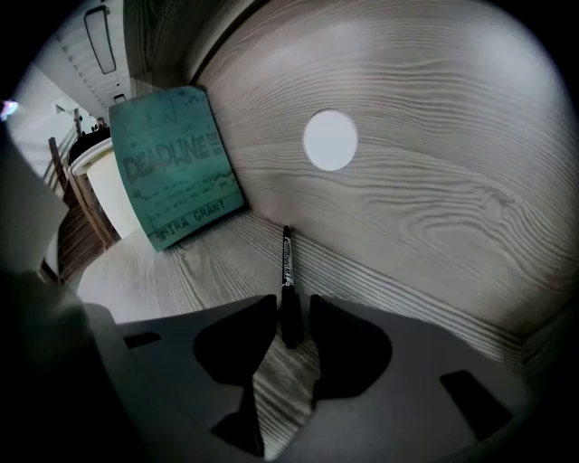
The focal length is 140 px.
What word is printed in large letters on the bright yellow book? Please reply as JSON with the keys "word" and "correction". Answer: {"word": "DEADLINE", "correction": "The book is teal green, not bright yellow."}
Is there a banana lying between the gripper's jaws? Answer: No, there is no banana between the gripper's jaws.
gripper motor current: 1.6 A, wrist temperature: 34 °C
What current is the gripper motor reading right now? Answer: The gripper motor current reads 1.6 A.
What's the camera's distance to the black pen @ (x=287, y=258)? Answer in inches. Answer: 5.5 inches
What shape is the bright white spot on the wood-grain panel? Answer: The bright white spot is round.
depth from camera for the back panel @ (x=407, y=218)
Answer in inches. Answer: 3.3 inches
